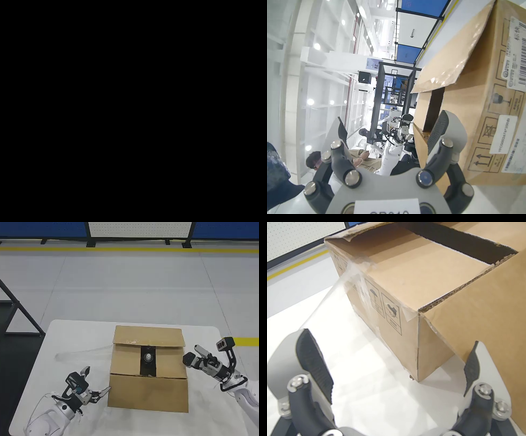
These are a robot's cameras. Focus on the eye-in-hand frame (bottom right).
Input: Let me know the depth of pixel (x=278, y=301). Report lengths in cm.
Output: 156.3
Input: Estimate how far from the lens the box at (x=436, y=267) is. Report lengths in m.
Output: 0.178
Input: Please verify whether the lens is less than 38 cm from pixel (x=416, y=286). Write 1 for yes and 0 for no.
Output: 1
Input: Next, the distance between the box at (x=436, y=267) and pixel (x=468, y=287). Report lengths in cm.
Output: 4.6
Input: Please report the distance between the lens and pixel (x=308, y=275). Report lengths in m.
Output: 1.808
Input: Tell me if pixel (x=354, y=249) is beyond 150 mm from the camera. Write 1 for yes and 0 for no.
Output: 1
